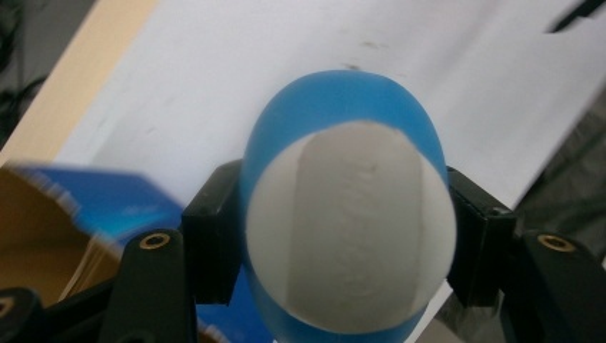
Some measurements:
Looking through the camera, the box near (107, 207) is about 10.6 inches away.
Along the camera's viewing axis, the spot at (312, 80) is 3.4 inches out.
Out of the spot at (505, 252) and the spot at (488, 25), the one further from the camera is the spot at (488, 25).
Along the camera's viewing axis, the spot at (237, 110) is 15.3 inches out.
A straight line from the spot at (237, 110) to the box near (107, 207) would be 7.2 inches long.
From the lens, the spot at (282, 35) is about 15.2 inches away.
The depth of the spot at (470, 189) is 3.3 inches.
